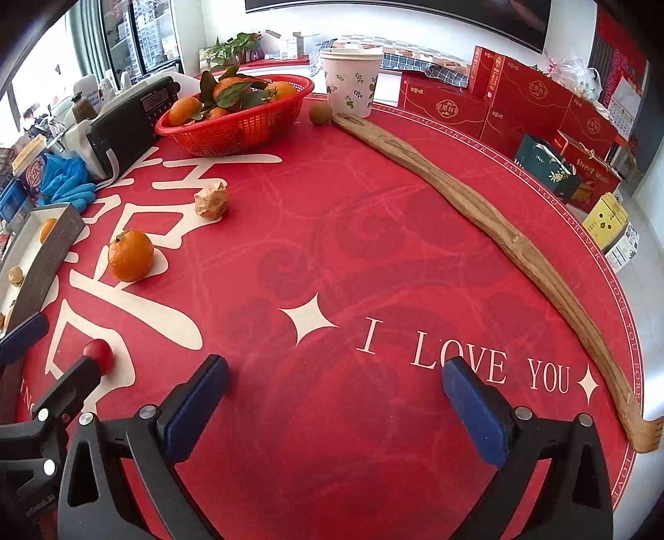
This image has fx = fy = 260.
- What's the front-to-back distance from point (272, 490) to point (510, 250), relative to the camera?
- Approximately 6.1 cm.
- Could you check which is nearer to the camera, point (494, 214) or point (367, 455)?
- Point (367, 455) sits closer.
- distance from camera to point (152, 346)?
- I'd say 11.5 cm.
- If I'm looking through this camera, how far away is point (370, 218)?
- 16.2 cm or so.
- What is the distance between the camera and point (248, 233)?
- About 15.6 cm from the camera.
